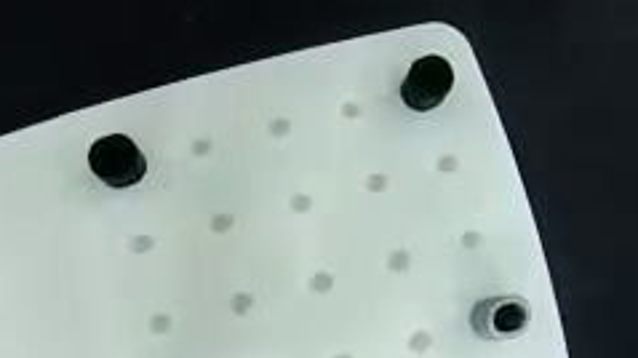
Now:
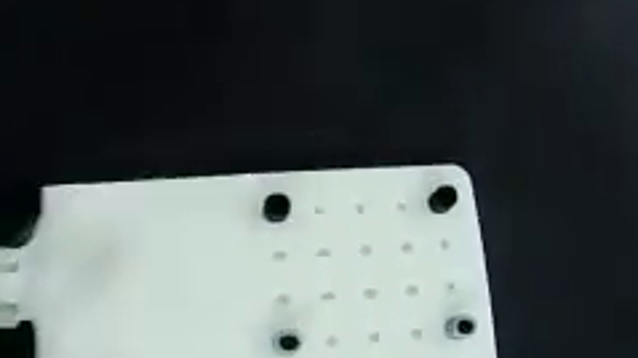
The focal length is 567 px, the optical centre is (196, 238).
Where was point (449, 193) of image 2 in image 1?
[438, 70]
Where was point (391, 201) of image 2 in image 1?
[332, 105]
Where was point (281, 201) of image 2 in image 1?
[120, 148]
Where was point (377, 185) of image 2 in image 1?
[304, 82]
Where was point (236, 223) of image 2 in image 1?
[65, 197]
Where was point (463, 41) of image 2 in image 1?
out of view
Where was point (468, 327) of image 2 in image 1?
[514, 315]
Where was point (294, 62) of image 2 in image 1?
out of view
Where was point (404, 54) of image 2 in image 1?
out of view
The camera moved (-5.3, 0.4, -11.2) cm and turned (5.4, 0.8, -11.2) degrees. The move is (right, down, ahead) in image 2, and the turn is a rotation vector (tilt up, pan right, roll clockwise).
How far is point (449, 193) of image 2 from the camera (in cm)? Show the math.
Same point in image 1: (438, 70)
Lens distortion: too large to triangulate
Depth ≈ 24.1 cm
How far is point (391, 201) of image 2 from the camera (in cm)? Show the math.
Same point in image 1: (332, 105)
Lens distortion: too large to triangulate
Depth ≈ 25.2 cm
